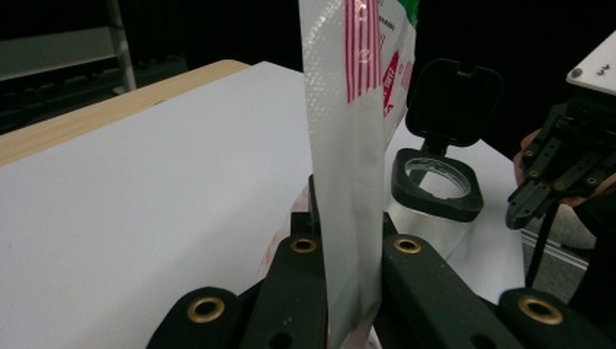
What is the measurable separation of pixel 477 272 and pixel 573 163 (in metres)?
0.128

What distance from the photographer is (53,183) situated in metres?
0.314

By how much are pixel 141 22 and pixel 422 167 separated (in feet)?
7.720

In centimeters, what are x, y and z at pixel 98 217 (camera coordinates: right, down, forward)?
(-19.3, 4.0, 28.9)

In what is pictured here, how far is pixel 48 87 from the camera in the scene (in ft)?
5.959

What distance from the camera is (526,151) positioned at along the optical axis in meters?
0.285

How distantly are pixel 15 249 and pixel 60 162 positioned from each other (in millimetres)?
119

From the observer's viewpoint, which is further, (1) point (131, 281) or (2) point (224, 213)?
(2) point (224, 213)

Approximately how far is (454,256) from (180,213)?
0.274 metres

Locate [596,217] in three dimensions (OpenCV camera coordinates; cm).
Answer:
(35.7, 5.4, 38.4)

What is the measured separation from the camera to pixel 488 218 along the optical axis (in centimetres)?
36.6

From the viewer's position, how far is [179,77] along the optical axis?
1.964ft

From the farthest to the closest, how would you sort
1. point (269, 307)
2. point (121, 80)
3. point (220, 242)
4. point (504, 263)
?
point (121, 80), point (504, 263), point (220, 242), point (269, 307)

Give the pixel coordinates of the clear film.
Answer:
[347, 181]

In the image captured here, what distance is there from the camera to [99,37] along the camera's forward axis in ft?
5.278

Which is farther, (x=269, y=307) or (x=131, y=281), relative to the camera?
(x=131, y=281)

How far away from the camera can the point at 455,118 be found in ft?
0.964

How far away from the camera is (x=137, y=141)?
1.280ft
